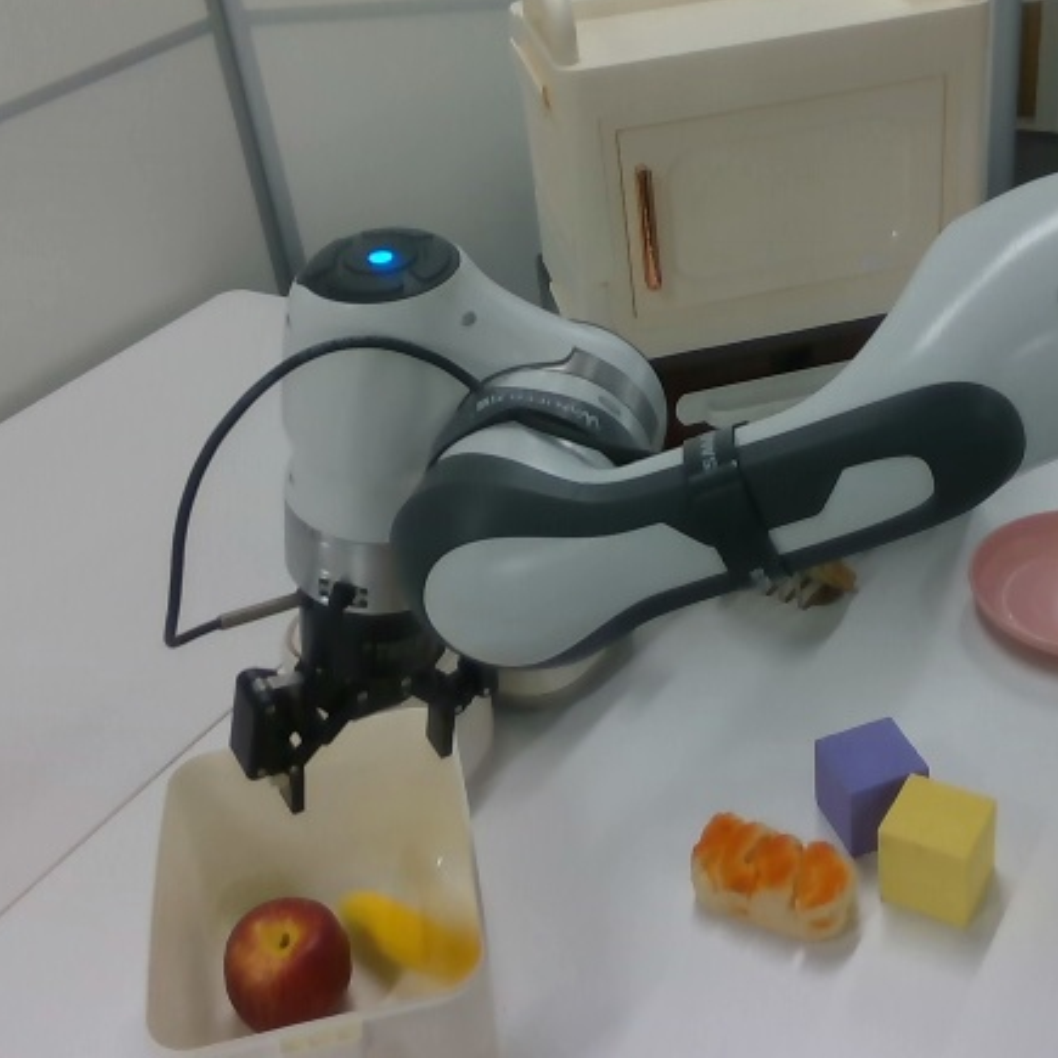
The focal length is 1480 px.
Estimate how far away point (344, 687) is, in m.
0.789
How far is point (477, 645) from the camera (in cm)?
59.9
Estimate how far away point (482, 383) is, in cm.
66.2
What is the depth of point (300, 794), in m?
0.824
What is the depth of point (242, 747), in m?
0.798
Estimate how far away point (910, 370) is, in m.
0.555
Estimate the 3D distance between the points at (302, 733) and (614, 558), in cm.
30.0
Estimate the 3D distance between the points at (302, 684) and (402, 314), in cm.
24.7
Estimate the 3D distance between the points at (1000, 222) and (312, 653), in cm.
40.9
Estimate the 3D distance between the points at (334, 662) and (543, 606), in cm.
21.4
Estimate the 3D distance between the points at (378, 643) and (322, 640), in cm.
3.1
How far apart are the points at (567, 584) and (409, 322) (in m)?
0.137
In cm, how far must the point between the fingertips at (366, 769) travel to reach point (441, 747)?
4.5
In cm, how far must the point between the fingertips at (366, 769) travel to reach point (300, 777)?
5.5
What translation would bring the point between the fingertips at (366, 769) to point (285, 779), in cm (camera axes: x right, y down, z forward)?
-3.5, -0.4, -4.7
